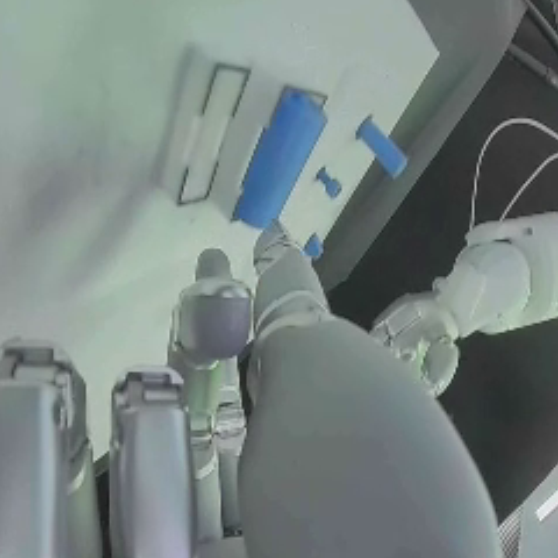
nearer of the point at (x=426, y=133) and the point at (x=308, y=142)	The point at (x=308, y=142).
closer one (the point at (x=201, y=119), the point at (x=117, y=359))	The point at (x=201, y=119).
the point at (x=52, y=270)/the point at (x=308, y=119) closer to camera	The point at (x=52, y=270).
